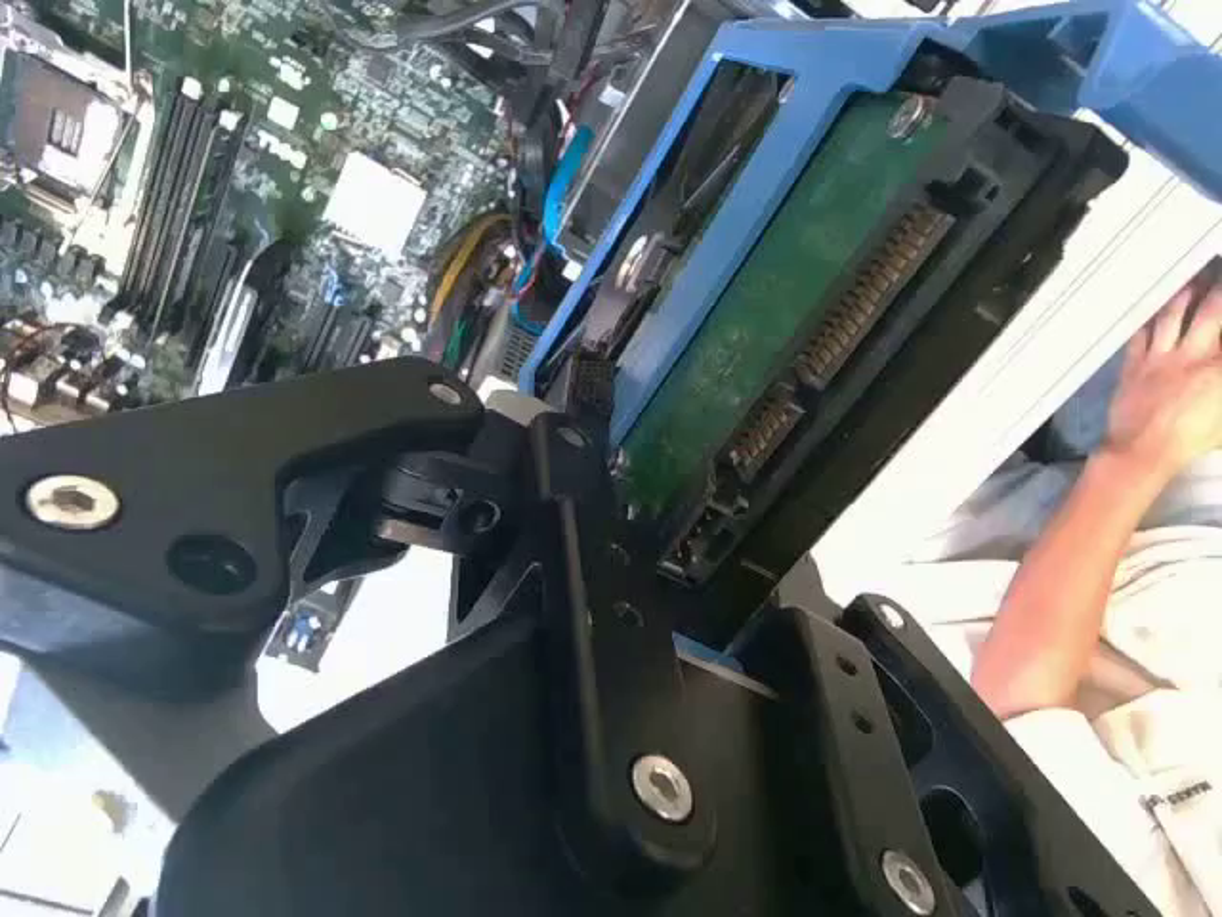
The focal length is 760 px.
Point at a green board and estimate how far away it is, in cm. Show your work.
Pixel: (850, 182)
Opposite edges: (636, 504), (887, 134)
Apparent span = √((887 − 636)² + (504 − 134)²) = 447 px
Real span ≈ 6.4 cm
Depth = focal length × real span / apparent span = 760 × 6.4 / 447 = 10.9 cm
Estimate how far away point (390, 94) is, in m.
0.39
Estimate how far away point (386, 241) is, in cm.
42.2
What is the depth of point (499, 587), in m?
0.10
